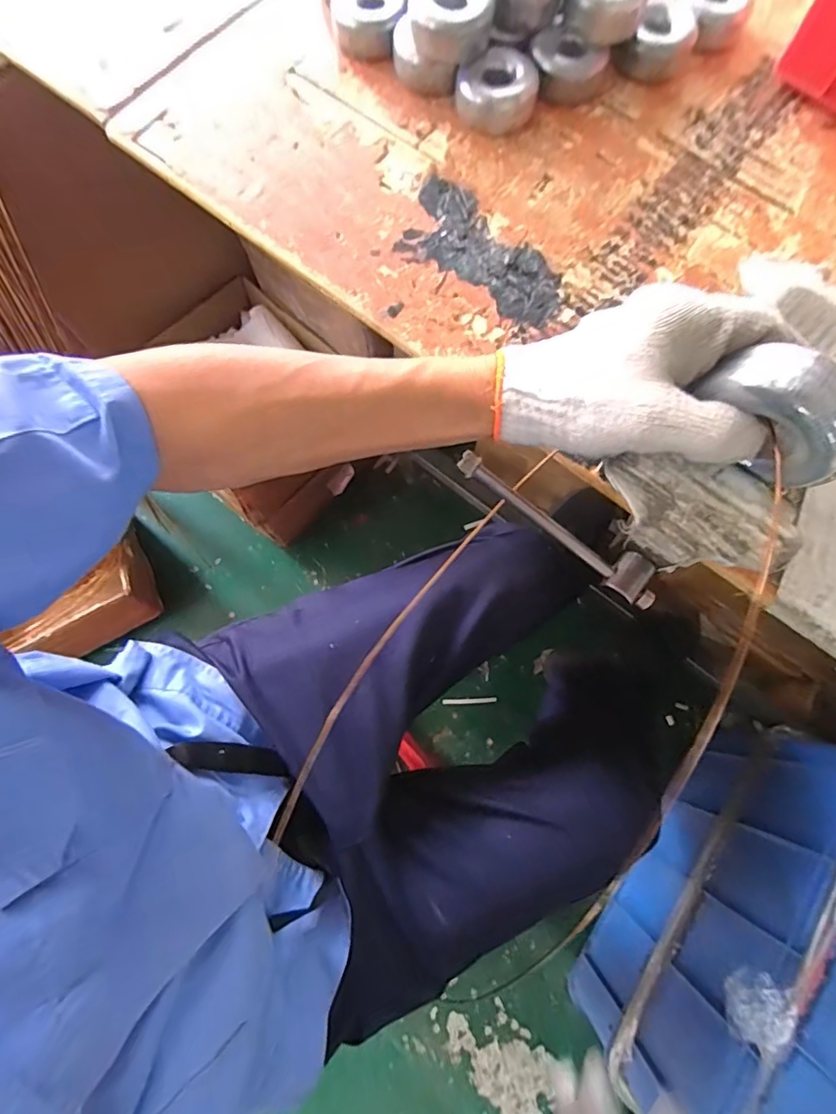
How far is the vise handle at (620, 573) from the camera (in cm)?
33.3
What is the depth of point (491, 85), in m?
0.460
